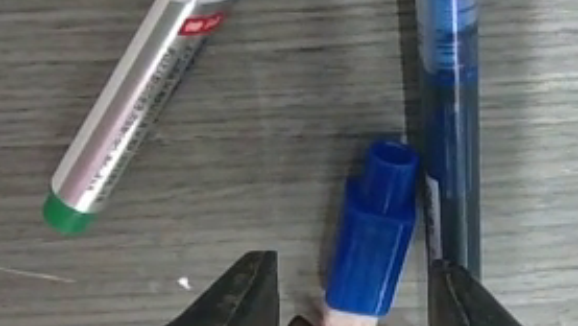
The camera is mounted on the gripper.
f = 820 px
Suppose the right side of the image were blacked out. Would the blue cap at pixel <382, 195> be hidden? Yes.
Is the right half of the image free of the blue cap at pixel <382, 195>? No.
